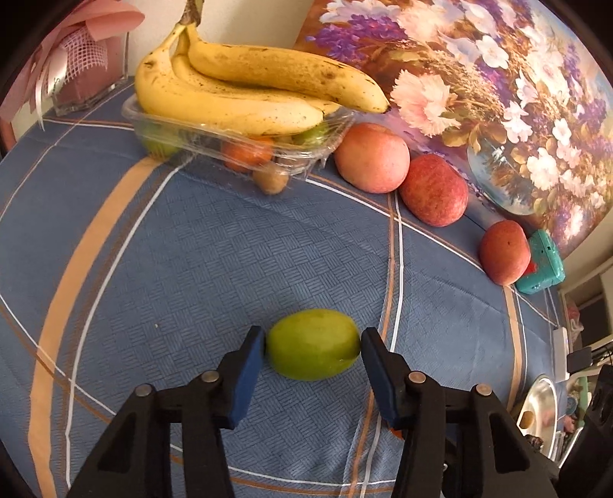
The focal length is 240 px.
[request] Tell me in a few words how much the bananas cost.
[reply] Can't tell from the photo.
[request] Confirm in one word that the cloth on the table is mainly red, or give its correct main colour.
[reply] Blue.
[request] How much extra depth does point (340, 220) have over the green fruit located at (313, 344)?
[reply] 3.1 in
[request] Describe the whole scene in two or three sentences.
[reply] A black gripper holds a smooth green fruit above a table covered with a striped blue cloth. Bananas rest on a clear plastic container of other produce, and three reddish fruits sit in a row nearby. Behind them is a colourful floral picture.
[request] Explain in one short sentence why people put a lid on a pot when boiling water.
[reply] A lid traps heat, so the water boils faster.
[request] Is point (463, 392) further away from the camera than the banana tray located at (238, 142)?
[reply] No
